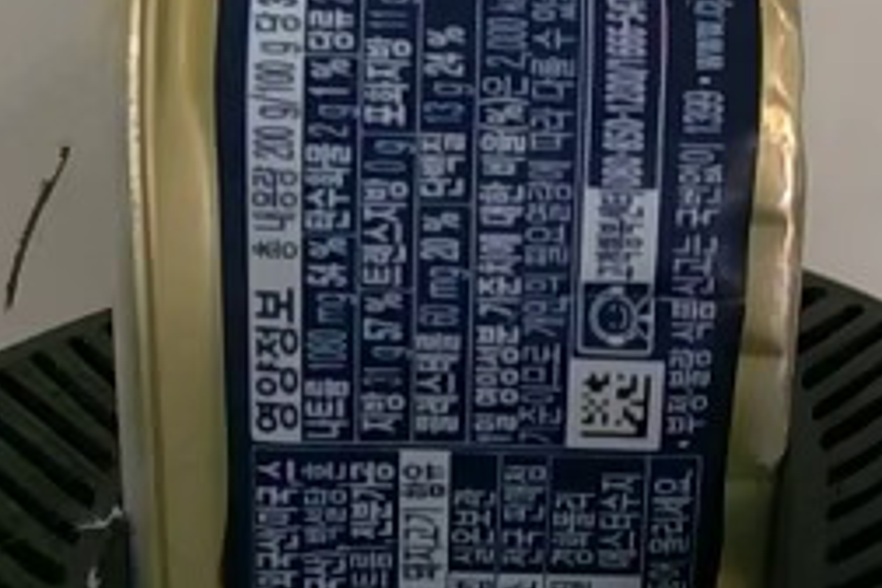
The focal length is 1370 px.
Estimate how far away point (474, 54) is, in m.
0.095
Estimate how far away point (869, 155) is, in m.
0.188
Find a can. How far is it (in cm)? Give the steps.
Position in the image: (491, 421)
Opposite edges: (124, 425), (785, 425)
Apparent size = 785 - 124 = 661 px
Physical size ≈ 4.8 cm
Distance from the camera = focal length × physical size / apparent size = 1370 × 4.8 / 661 = 9.9 cm
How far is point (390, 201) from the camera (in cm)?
9.6
